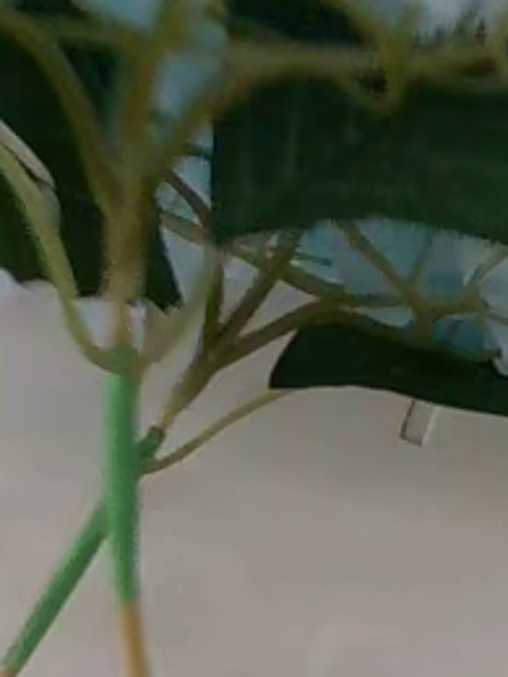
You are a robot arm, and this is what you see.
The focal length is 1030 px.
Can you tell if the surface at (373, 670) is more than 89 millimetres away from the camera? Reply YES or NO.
YES
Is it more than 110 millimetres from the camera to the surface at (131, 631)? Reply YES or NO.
YES
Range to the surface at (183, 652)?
Depth: 214 millimetres.
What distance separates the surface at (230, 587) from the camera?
Its depth is about 218 millimetres.
